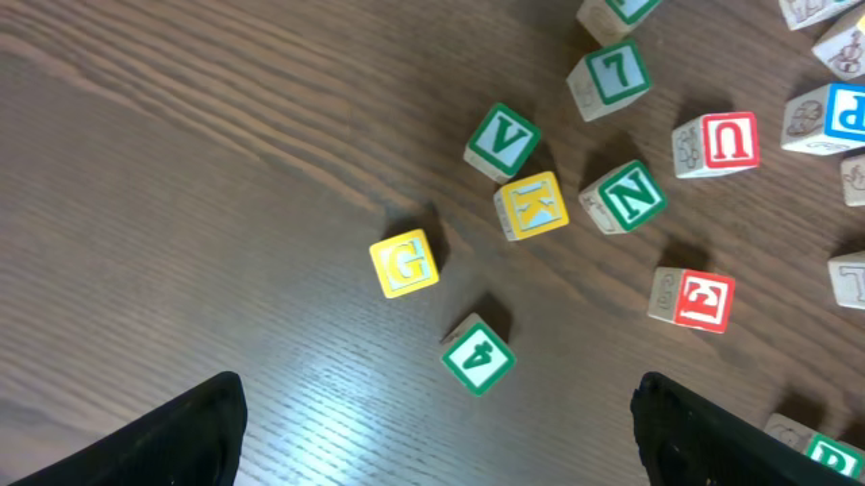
From the image, the width of the yellow block at (403, 262) is estimated at 3.0 cm.
The yellow block at (403, 262) appears at a camera distance of 23.3 cm.
